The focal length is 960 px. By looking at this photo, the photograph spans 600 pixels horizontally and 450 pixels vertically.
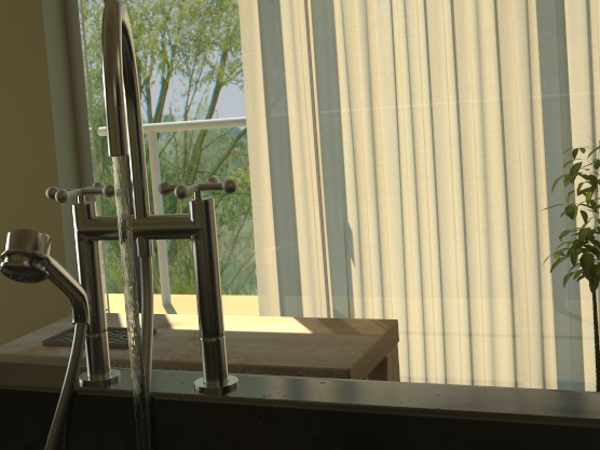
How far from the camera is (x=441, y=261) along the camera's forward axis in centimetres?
323

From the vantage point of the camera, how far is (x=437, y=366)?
10.9ft

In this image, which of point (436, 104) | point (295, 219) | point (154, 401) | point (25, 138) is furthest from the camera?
point (25, 138)

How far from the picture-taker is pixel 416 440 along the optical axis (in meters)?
1.04

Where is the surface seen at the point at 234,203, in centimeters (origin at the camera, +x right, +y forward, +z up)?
(-25, 368, 8)

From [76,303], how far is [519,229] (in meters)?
2.20

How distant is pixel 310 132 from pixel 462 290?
74 centimetres

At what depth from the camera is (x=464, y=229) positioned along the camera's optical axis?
126 inches

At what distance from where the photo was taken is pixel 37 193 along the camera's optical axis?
377 centimetres

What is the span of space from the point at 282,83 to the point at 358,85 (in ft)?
0.91

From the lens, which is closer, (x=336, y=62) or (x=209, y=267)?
(x=209, y=267)

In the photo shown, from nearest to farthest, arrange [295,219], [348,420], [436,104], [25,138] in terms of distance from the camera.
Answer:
1. [348,420]
2. [436,104]
3. [295,219]
4. [25,138]

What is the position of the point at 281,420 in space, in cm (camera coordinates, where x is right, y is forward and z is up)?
(-2, 109, -22)

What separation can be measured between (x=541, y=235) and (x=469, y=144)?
363 millimetres

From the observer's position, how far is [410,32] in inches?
124

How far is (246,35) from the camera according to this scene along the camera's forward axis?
3337mm

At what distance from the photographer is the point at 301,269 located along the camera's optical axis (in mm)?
3396

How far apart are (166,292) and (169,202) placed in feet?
1.21

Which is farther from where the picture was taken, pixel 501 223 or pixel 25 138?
pixel 25 138

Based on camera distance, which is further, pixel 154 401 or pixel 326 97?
pixel 326 97

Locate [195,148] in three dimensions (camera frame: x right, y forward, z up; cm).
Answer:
(-40, 370, 30)

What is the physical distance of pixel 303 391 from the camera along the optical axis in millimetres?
1119

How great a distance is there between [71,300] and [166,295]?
8.89 feet
